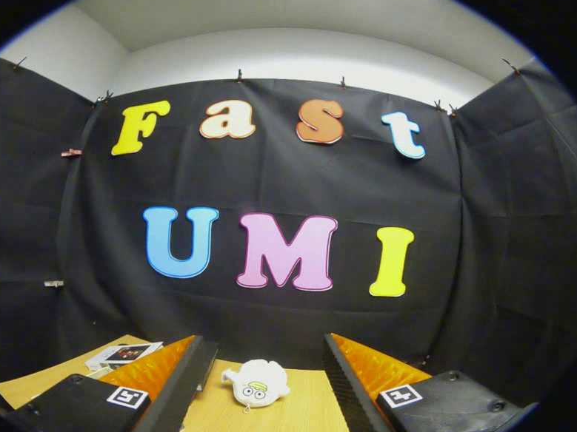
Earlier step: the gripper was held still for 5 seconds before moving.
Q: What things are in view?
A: Colourful letters, black curtain, table, white plush toy, papers, gripper fingers.
Q: Estimate the depth separation of pixel 90,314 relative to the point at 256,384. In mm, please. A rough figure will do. Say it as you would aloud.
A: Three hundred thirty-nine millimetres
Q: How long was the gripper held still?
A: 5 seconds
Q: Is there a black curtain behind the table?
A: Yes, a black curtain hangs behind the table.
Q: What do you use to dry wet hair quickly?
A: A hair dryer
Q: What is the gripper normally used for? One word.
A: Grasping
